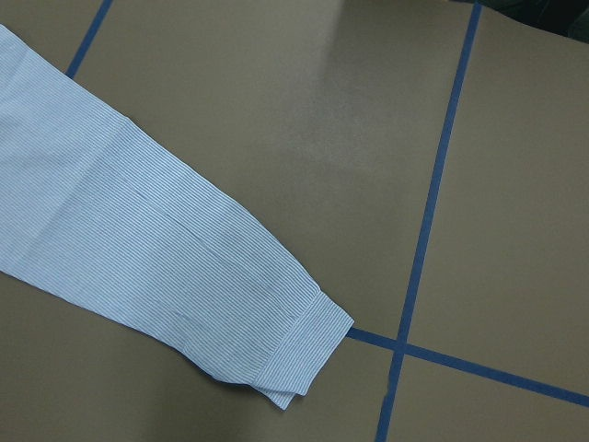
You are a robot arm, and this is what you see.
the spot at pixel column 93, row 29 depth from viewpoint (cm): 46
further back: the spot at pixel column 355, row 412 or the spot at pixel column 126, row 40: spot at pixel column 126, row 40
range the spot at pixel column 93, row 29 to the spot at pixel column 89, row 385 (cm): 36
estimated depth of the spot at pixel column 148, row 65 (cm): 45
estimated 3D distance, the spot at pixel column 126, row 40 to the spot at pixel column 148, row 65 (cm): 4
